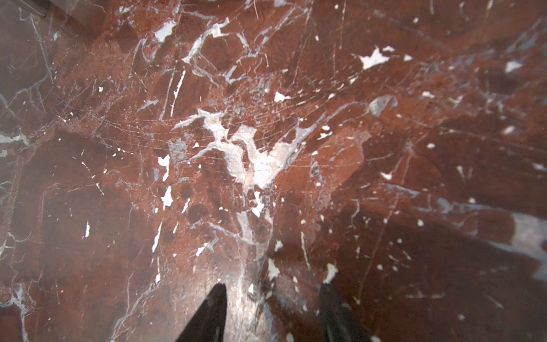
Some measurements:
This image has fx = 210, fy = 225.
Does this frame include the floor? Yes
Say how far the spot at pixel 286,21 is from the spot at pixel 255,204. Give it in metres. Leave out the unit. 0.104
From this vantage point, how far off is the spot at pixel 73,250? Give it in metres. Leave out the unit. 0.167
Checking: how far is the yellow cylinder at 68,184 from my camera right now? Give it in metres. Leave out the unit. No yellow cylinder in view
